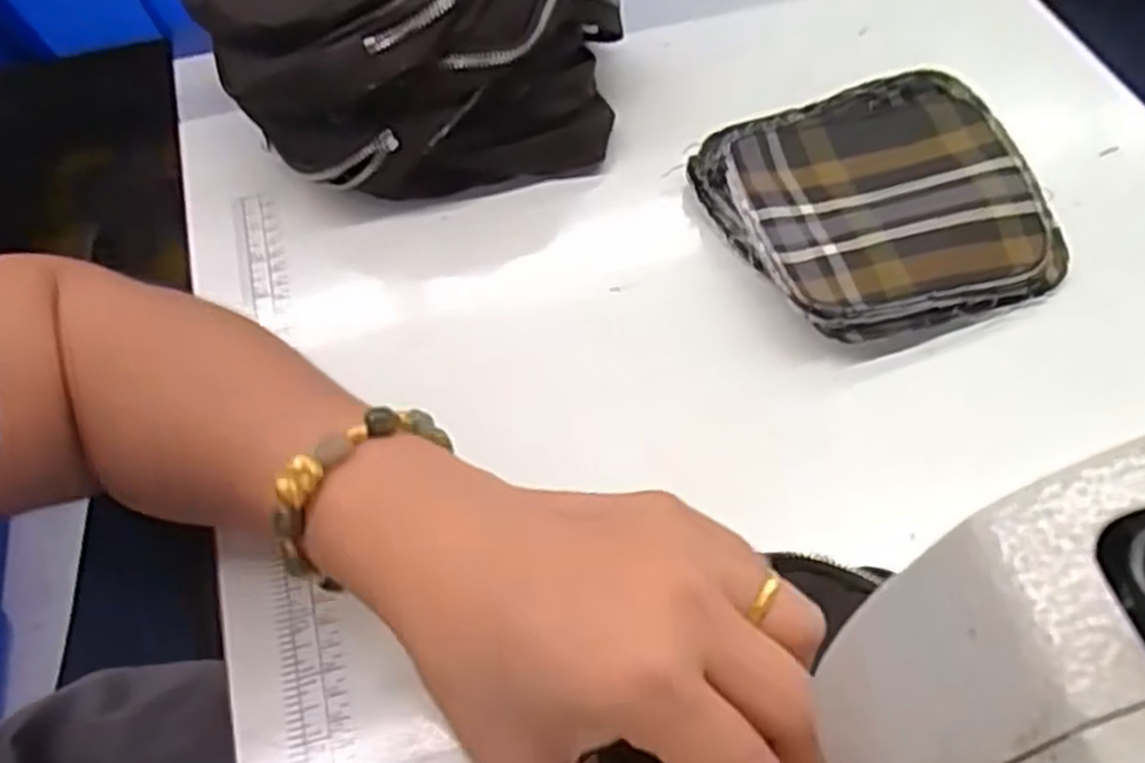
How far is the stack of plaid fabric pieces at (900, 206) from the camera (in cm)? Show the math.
Opposite edges: (743, 259), (1028, 166)
Physical size ≈ 15.4 cm
Apparent size = √((1028 − 743)² + (259 − 166)²) = 300 px
Focal length ≈ 840 px
Depth = focal length × physical size / apparent size = 840 × 15.4 / 300 = 43.1 cm
